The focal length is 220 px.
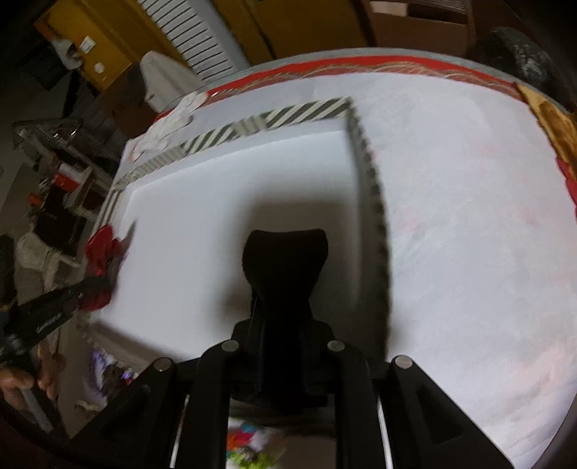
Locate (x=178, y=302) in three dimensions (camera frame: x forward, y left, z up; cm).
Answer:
(17.4, 8.7, -4.8)

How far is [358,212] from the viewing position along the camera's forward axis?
144mm

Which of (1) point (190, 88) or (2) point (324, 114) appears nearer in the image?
(2) point (324, 114)

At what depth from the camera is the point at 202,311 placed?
0.161m

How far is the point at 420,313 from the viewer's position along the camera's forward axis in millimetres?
110

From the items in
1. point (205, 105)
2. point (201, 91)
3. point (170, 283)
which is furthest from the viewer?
point (201, 91)

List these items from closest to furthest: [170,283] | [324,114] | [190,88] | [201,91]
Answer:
[324,114] < [170,283] < [201,91] < [190,88]

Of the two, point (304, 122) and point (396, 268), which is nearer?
point (396, 268)

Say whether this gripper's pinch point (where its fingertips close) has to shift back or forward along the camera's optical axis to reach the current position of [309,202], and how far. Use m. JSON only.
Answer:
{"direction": "forward", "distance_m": 0.032}

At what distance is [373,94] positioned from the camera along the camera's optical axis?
0.188m

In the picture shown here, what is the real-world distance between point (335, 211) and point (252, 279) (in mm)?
78

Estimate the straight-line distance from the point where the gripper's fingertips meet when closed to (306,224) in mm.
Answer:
61

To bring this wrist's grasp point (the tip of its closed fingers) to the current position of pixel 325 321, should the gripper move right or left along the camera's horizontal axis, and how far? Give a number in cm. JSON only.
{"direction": "right", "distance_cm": 2.7}

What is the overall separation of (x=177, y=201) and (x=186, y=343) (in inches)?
5.87

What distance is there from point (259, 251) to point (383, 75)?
0.903 ft

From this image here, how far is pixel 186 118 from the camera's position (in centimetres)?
30.8

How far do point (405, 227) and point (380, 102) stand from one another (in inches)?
5.91

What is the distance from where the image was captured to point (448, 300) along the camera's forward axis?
0.104 metres

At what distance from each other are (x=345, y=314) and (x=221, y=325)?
0.088 metres

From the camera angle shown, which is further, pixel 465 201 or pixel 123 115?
pixel 123 115

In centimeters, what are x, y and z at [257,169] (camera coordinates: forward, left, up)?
(19.4, 2.0, 7.1)

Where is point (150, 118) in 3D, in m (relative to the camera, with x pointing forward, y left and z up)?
(0.756, 0.586, 0.588)

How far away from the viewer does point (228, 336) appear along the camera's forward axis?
0.147m

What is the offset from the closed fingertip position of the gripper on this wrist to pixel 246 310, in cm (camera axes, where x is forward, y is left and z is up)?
(2.0, 2.4, -0.8)

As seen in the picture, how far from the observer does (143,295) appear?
0.637ft

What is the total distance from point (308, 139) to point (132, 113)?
3.392 ft

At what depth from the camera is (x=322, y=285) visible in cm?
13.6
